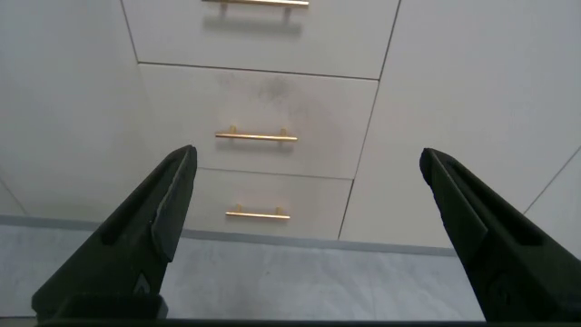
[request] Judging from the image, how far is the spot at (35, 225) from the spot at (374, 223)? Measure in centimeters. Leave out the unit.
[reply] 93.9
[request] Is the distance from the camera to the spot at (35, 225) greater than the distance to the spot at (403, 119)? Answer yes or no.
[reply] yes
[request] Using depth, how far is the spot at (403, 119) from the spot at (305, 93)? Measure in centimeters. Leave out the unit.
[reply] 18.1
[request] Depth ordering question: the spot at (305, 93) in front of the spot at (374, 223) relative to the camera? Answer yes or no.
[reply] yes
